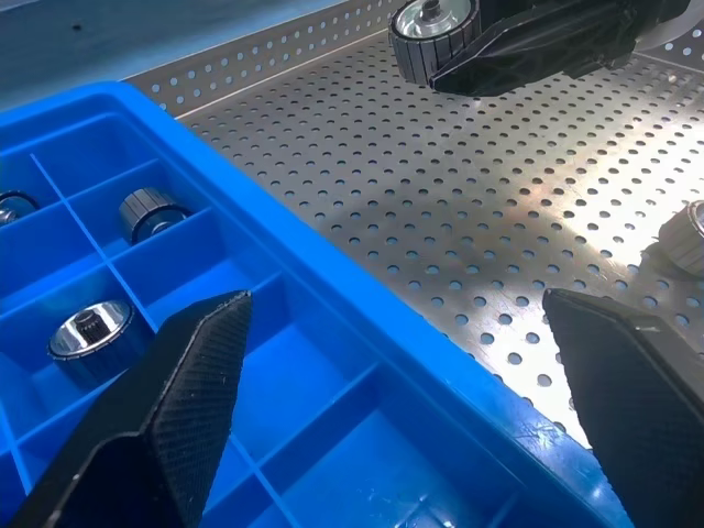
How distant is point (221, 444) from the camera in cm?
7.9

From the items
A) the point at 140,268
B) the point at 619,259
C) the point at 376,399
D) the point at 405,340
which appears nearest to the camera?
the point at 405,340

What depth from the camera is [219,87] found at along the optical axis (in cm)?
36.5

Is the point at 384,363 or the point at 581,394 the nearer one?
the point at 581,394

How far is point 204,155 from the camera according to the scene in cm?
20.9

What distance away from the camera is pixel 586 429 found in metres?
0.08

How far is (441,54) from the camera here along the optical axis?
167 millimetres

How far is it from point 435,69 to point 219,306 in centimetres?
13.7

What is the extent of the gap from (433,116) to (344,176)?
0.10m

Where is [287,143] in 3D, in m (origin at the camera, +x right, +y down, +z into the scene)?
(-0.047, -0.092, 0.317)

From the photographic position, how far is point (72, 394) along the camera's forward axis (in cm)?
17.7

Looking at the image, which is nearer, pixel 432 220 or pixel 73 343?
pixel 73 343

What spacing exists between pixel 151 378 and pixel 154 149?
0.20 metres

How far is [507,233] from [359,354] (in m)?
0.13

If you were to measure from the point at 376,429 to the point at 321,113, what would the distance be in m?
0.26

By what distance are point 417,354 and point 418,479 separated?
0.181 ft

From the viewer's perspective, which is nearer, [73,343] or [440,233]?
[73,343]

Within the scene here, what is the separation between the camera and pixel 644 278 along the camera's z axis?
0.723ft

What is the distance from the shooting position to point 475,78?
0.556 feet

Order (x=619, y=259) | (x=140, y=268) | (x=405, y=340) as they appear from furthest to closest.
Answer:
(x=619, y=259), (x=140, y=268), (x=405, y=340)

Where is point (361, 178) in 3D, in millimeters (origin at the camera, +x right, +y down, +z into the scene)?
(7, -59, 286)

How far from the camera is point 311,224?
25.7 centimetres

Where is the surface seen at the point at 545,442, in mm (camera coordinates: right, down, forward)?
(49, 44, 108)
